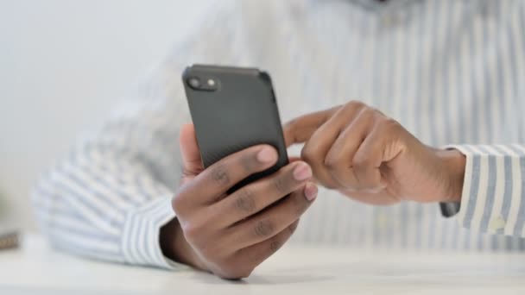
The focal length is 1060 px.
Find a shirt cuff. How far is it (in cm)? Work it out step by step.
Location: (148, 234)
Opposite edges: (144, 265), (151, 200)
Size in pixels = √((151 - 144)² + (265 - 200)²) = 65 px
True size ≈ 6.4 cm
Depth = focal length · true size / size in pixels = 1060 · 6.4 / 65 = 104.4 cm
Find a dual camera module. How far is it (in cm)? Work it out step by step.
Location: (203, 84)
Opposite edges: (186, 81), (218, 85)
Size in pixels = √((218 - 186)² + (85 - 81)²) = 32 px
True size ≈ 2.5 cm
Depth = focal length · true size / size in pixels = 1060 · 2.5 / 32 = 82.8 cm
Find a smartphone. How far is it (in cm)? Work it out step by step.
Location: (233, 113)
Opposite edges: (197, 65), (275, 171)
Size in pixels = √((275 - 197)² + (171 - 65)²) = 132 px
True size ≈ 10.3 cm
Depth = focal length · true size / size in pixels = 1060 · 10.3 / 132 = 82.7 cm
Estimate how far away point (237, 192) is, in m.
0.834
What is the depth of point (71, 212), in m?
1.231
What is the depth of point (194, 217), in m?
0.859
